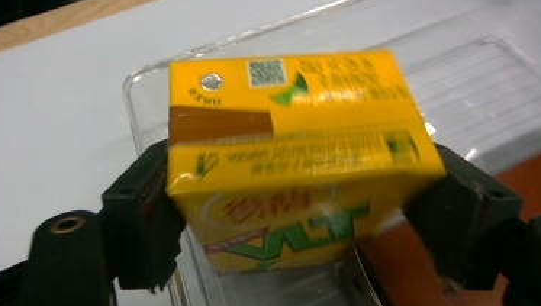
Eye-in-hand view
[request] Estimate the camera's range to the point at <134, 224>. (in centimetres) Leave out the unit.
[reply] 6.6
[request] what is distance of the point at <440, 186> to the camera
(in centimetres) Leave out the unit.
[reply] 7.6
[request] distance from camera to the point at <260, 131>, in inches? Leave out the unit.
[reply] 2.8
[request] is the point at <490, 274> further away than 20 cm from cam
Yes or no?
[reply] No
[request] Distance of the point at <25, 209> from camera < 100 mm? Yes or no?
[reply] No
